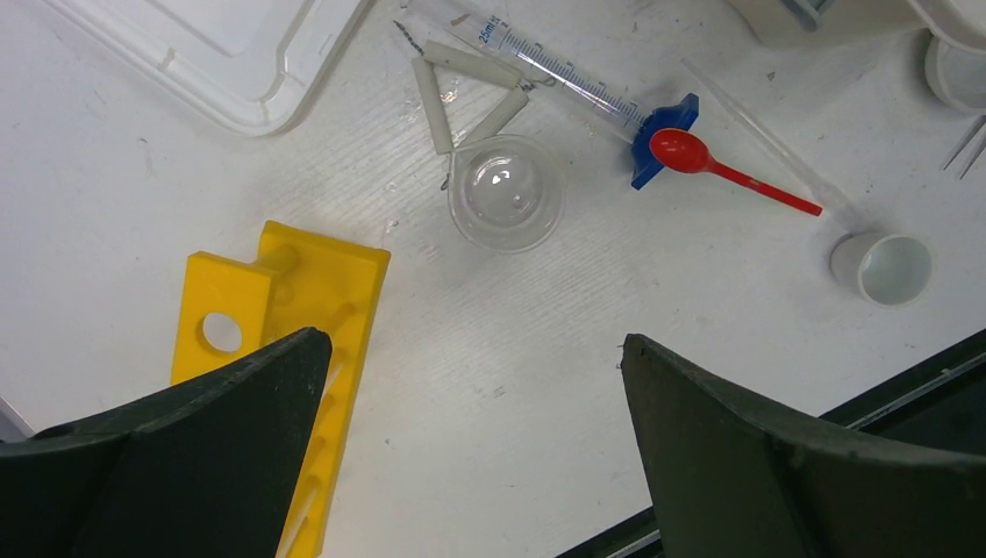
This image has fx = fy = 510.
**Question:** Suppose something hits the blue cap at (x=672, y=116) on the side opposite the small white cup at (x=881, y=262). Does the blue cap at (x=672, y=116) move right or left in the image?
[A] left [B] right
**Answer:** [B] right

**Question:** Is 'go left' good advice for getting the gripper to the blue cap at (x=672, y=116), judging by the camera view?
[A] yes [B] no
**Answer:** [B] no

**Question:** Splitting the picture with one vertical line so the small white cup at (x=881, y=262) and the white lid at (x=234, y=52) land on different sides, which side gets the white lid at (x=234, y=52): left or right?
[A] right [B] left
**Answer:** [B] left

